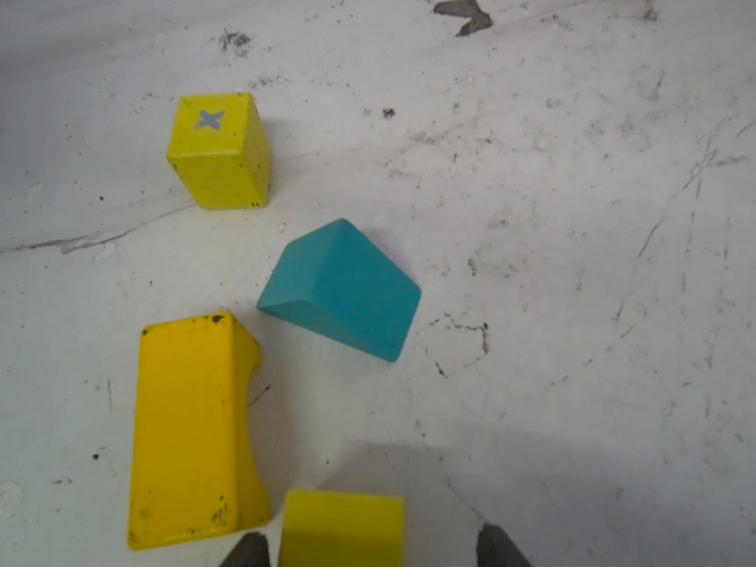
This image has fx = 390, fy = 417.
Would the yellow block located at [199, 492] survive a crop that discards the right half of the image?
yes
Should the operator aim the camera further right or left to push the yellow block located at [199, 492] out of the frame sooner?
right
